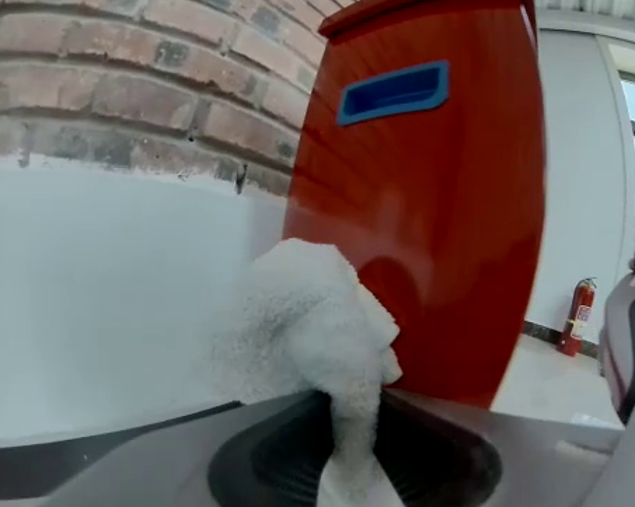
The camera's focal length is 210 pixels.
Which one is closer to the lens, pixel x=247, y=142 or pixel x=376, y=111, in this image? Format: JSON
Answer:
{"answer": "pixel x=376, y=111"}
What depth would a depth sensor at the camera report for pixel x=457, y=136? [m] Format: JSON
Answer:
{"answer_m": 0.088}
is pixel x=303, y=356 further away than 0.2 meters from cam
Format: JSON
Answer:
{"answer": false}
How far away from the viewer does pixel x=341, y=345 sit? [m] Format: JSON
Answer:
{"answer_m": 0.083}
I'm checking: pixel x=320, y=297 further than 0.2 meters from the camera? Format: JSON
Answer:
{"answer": false}
